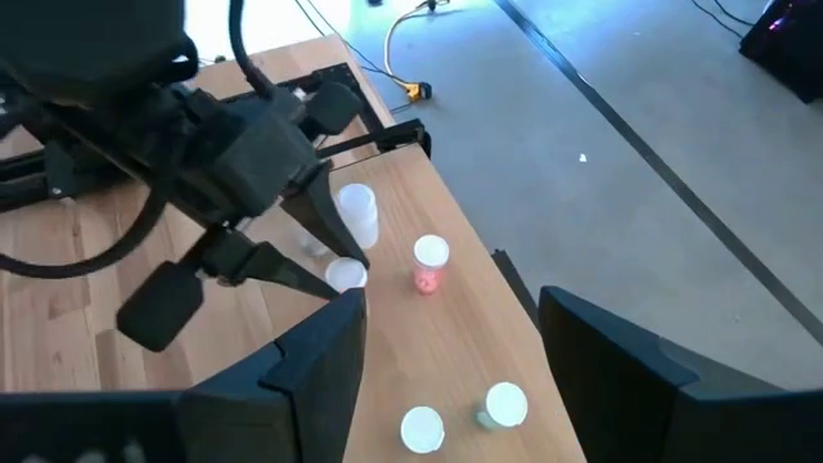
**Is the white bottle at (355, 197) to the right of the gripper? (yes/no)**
No.

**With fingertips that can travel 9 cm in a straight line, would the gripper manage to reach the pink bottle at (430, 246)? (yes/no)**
No.

